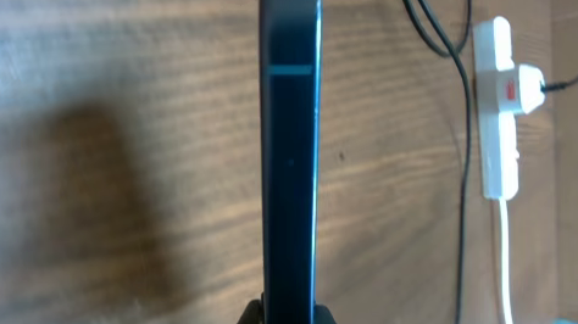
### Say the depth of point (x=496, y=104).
Looks like 0.441 m.

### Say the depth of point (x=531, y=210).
Looks like 0.639 m.

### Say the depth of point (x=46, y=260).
Looks like 0.146 m.

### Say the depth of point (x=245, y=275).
Looks like 0.213 m.

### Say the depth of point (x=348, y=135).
Looks like 0.280 m.

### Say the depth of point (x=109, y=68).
Looks like 0.164 m.

